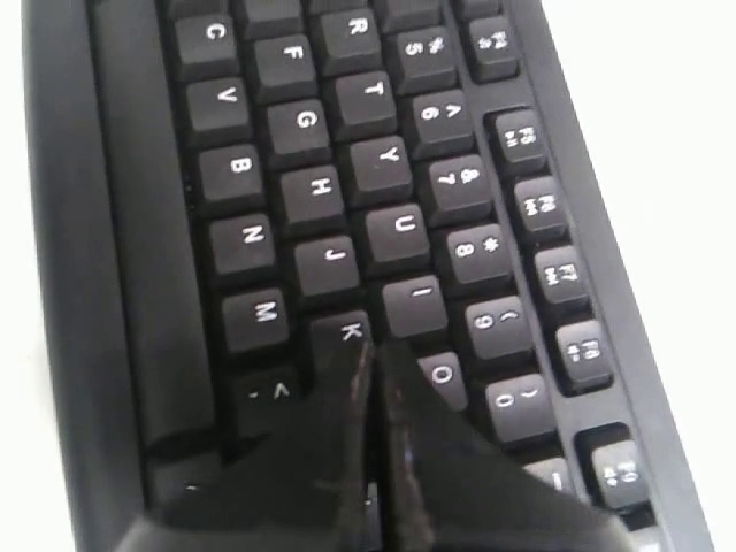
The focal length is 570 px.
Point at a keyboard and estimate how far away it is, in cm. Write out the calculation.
Pixel: (292, 181)
Edge pixels: (41, 276), (625, 276)
Apparent span = 625 - 41 = 584 px
Physical span: about 14.7 cm
Depth = focal length * physical span / apparent span = 570 * 14.7 / 584 = 14.3 cm
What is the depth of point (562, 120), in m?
0.156
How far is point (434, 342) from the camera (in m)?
0.138
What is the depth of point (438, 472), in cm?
6.7
